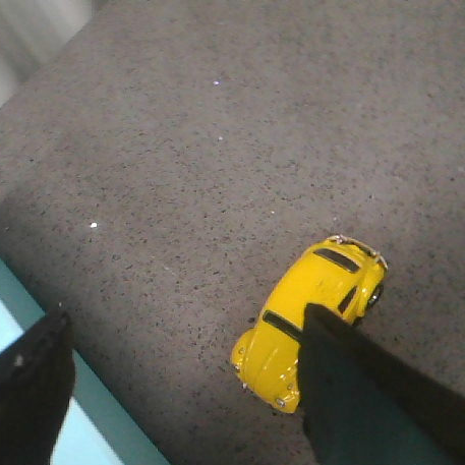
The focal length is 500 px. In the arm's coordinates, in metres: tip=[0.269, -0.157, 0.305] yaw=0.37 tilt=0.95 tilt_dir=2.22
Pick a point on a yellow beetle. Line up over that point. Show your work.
Yellow beetle: pixel (339, 274)
Going straight down, the gripper lands at: (297, 461)
Error right in the picture: about 0.037 m
Error up in the picture: about 0.087 m
Picture right, in the arm's axes = (cos(yaw), sin(yaw)) = (cos(0.37), sin(0.37)) = (0.932, 0.362)
Picture up, in the arm's axes = (-sin(yaw), cos(yaw)) = (-0.362, 0.932)
Move = error right * picture right + error up * picture up = 0.037 * (0.932, 0.362) + 0.087 * (-0.362, 0.932) = (0.003, 0.094) m
Target = tip + move = (0.269, -0.157) + (0.003, 0.094) = (0.272, -0.063) m
Length of the move = sqrt(0.003^2 + 0.094^2) = 0.094 m
Lined up before the move (within 0.02 m)? 0.094 >= 0.02, so no
